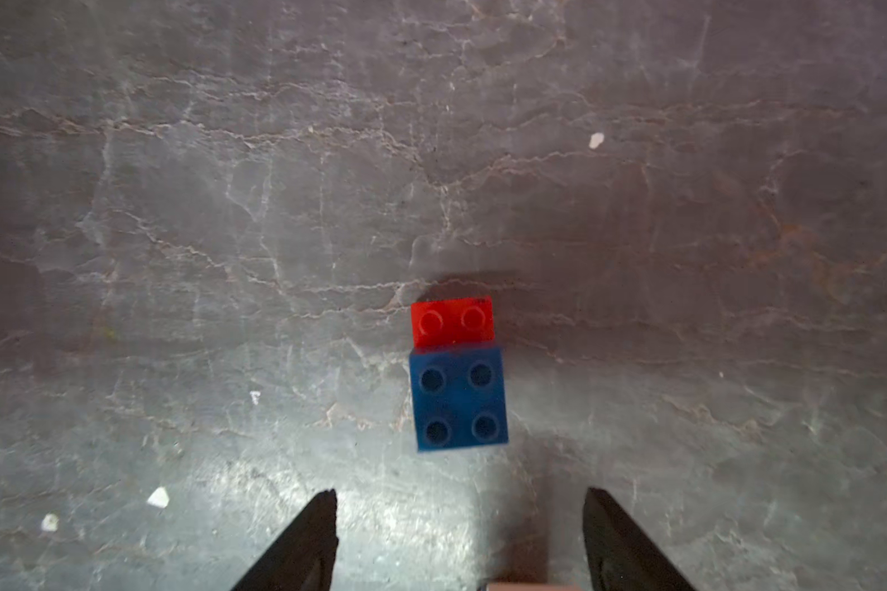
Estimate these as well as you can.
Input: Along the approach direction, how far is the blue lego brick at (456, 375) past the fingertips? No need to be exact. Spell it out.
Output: Forty-one millimetres.
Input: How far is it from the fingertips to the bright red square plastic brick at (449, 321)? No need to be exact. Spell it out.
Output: Sixty-six millimetres.
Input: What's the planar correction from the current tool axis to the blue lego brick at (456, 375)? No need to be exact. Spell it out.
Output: Left: one millimetre, up: ten millimetres.
